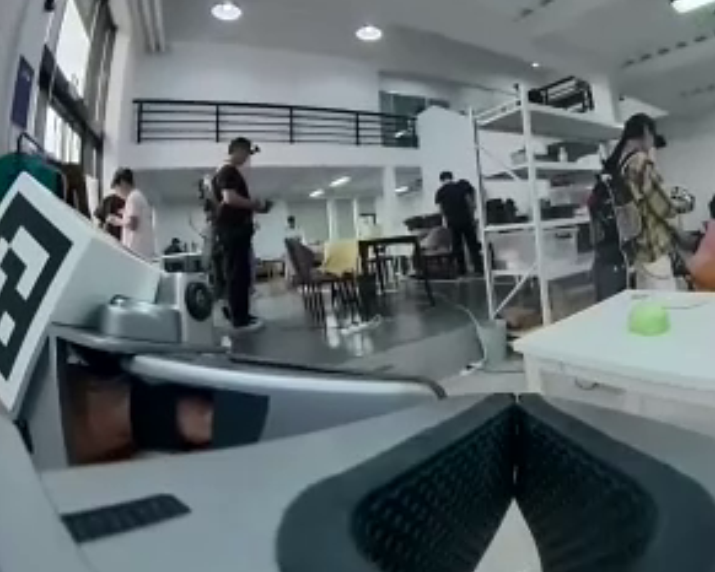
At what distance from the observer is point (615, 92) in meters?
3.255

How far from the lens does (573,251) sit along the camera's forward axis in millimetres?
2463

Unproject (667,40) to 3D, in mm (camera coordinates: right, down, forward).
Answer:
(3139, -2675, 2476)

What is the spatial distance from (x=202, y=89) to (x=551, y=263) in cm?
773.6

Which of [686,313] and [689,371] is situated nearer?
[689,371]

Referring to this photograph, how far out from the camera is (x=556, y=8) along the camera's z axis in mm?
2231

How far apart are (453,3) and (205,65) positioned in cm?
650.1

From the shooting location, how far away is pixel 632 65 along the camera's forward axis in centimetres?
315.9

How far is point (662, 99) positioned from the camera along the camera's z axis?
12.475 ft

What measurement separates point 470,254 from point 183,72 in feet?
22.209

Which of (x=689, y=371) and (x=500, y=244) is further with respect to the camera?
(x=500, y=244)

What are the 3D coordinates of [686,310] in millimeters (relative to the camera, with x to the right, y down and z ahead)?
(856, 109, 744)

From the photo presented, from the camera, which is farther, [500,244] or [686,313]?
[500,244]

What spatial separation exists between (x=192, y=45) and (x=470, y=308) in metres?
7.666

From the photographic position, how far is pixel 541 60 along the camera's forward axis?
114.32 inches

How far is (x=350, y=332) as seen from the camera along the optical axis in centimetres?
336.0

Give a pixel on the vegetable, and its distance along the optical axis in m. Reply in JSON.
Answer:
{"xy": [652, 315], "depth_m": 0.668}

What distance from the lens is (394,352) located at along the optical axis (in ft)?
8.747
